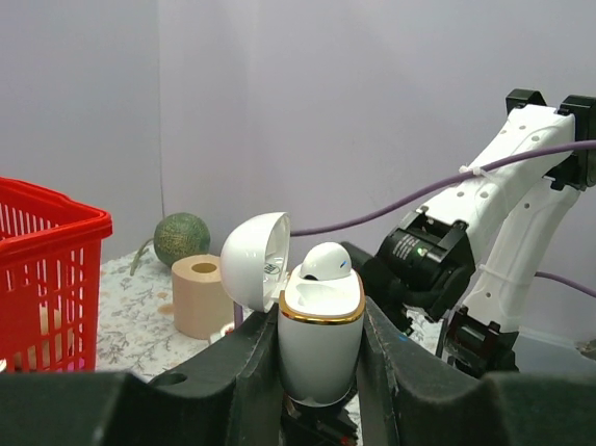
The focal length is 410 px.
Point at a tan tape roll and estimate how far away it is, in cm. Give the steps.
Position in the image: (202, 304)
Opposite edges: (200, 256), (204, 339)
Span in the image = √((204 - 200)² + (339 - 256)²) = 83 px
True span ≈ 14.0 cm
Distance = focal length · true span / span in the image = 410 · 14.0 / 83 = 69.2 cm
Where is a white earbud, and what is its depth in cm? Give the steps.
Position in the image: (327, 262)
Opposite edges: (303, 261), (351, 261)
Span in the image = 351 - 303 = 48 px
True span ≈ 1.6 cm
Distance = focal length · true span / span in the image = 410 · 1.6 / 48 = 13.7 cm
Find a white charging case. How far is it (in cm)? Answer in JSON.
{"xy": [322, 312], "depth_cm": 11.0}
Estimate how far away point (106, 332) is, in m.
0.659
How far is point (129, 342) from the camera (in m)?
0.642
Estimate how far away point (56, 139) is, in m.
0.740
